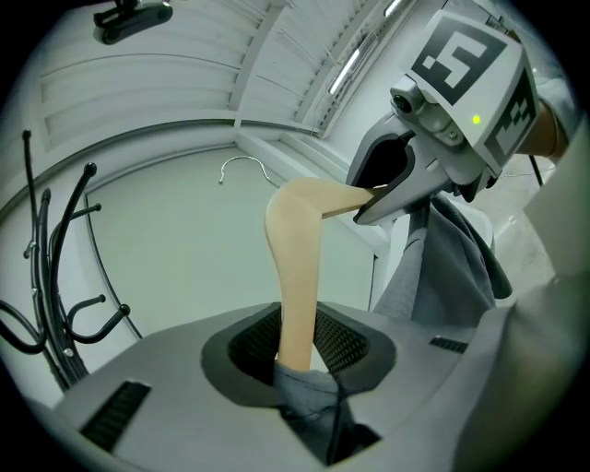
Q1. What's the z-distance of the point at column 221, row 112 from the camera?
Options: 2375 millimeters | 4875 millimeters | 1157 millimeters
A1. 1157 millimeters

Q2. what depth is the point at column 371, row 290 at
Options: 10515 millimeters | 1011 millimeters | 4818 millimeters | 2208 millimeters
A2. 1011 millimeters

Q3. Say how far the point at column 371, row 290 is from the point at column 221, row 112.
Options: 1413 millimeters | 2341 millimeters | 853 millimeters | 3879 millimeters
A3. 2341 millimeters

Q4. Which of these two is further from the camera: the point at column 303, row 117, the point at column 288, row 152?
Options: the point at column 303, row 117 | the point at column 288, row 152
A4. the point at column 303, row 117

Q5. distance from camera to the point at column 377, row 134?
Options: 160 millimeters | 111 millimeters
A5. 111 millimeters

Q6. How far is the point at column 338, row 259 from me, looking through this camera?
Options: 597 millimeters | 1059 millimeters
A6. 1059 millimeters

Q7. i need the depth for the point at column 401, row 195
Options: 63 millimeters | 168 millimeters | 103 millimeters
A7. 103 millimeters

